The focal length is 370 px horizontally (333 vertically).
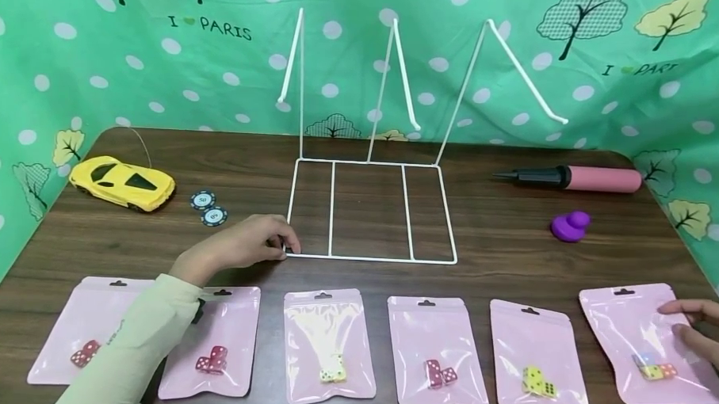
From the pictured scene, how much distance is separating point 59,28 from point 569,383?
84.2 cm

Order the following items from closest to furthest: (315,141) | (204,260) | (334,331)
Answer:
(204,260) → (334,331) → (315,141)

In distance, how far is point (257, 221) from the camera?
467 millimetres

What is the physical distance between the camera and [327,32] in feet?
1.67

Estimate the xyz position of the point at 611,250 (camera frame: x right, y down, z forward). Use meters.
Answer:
(0.381, 0.082, 0.598)

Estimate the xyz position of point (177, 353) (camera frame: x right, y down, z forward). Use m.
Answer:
(-0.222, 0.205, 0.438)

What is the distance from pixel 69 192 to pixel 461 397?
66.1 centimetres

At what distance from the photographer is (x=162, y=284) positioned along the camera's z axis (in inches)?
15.48

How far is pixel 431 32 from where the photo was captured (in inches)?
18.20

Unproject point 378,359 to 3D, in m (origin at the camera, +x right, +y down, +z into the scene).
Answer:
(0.022, 0.210, 0.454)

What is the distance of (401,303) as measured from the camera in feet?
1.67

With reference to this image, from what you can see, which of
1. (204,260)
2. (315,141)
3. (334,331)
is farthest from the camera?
(315,141)

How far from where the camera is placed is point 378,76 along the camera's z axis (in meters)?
0.57

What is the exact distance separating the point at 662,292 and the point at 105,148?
2.961 feet

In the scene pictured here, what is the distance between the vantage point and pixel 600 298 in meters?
0.52

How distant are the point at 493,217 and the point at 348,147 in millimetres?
294

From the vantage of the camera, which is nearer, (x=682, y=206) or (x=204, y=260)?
(x=204, y=260)

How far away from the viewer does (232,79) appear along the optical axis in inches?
22.27

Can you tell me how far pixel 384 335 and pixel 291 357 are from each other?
0.390ft

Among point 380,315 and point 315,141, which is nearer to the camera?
point 380,315

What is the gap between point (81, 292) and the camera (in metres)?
0.47

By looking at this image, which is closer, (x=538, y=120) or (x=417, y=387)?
(x=417, y=387)

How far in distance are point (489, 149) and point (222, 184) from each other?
493 millimetres
